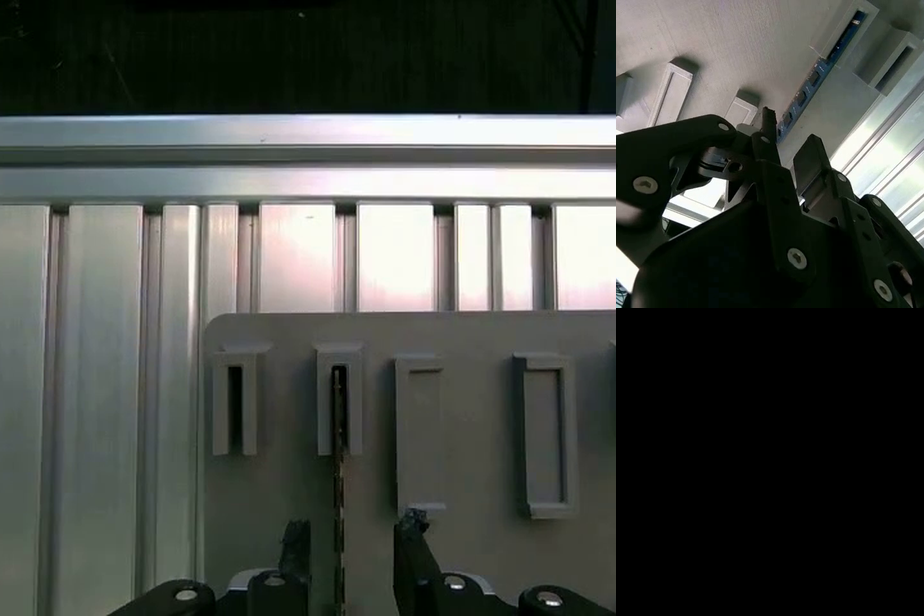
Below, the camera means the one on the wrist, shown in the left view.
Depth check: which is nearer the camera, the grey tray at <466, 423> or the surface at <145, 36>? Answer in a sentence.

Between the grey tray at <466, 423> and the surface at <145, 36>, the lens is nearest to the grey tray at <466, 423>.

What depth would a depth sensor at the camera report for the surface at <412, 568> in centimeters? Answer in a sentence.

Along the camera's viewing axis, the surface at <412, 568> is 12.7 cm out.

What's the distance between the grey tray at <466, 423> and the surface at <49, 271> in centimeters? Answer in a sentence.

Measured point to point, the grey tray at <466, 423> and the surface at <49, 271> are 17.7 cm apart.

Determine the distance from the surface at <335, 294> to the surface at <145, 36>. In centimeters, please. Answer in a sentence.

The segment joining the surface at <335, 294> and the surface at <145, 36> has a length of 107.0 cm.

